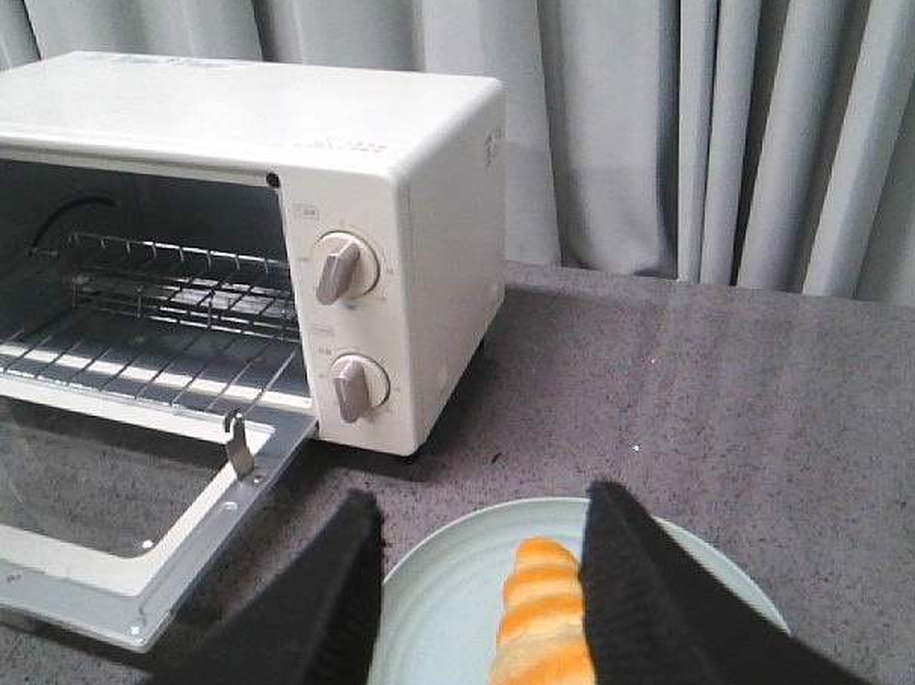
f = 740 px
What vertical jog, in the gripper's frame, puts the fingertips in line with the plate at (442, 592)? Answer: 184 millimetres down
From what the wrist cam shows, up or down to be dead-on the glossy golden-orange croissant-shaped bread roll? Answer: down
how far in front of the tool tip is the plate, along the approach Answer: 213 millimetres
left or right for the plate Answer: left
